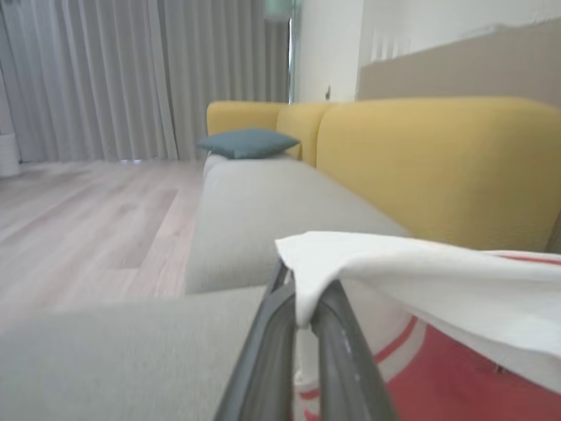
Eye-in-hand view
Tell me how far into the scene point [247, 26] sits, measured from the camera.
around 3.33 meters

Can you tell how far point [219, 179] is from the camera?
around 1.18 meters

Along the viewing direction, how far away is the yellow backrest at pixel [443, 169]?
around 0.67 meters

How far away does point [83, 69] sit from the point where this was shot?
around 3.20 meters

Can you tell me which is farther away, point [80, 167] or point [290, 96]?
point [290, 96]

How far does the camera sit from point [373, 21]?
around 1.68 meters

